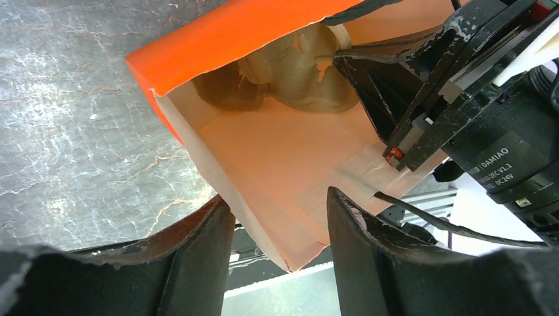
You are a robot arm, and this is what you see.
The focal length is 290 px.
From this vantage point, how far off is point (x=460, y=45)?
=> 4.3 in.
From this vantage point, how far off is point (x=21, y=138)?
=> 11.1 in.
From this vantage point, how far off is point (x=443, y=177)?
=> 23.5 in.
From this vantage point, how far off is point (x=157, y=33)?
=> 12.2 in.
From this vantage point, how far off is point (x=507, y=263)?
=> 1.3 in.
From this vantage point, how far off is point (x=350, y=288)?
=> 3.9 in.
